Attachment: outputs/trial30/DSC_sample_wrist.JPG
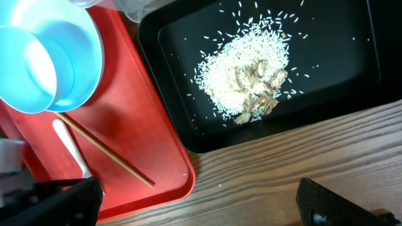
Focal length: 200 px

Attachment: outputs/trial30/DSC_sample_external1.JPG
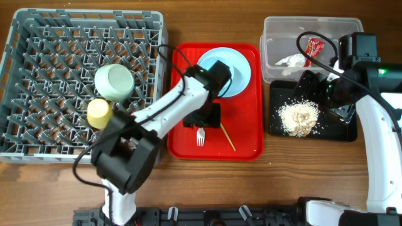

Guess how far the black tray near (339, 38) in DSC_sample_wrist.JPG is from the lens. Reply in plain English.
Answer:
It's roughly 24.2 centimetres from the lens.
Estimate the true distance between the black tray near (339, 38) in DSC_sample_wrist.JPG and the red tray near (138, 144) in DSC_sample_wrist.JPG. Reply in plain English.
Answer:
Best guess: 31.5 centimetres.
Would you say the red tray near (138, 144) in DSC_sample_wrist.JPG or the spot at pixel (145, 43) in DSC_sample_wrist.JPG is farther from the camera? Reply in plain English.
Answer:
The red tray near (138, 144) in DSC_sample_wrist.JPG is more distant.
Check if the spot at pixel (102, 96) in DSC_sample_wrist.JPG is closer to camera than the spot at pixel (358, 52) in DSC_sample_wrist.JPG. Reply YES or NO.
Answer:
NO
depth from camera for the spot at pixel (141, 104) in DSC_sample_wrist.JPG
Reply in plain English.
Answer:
Estimated at 31.3 centimetres.
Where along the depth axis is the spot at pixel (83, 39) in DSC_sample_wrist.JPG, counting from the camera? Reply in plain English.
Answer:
Roughly 29.4 centimetres from the viewpoint.
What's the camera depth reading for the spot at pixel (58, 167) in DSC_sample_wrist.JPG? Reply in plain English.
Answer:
About 37.9 centimetres.
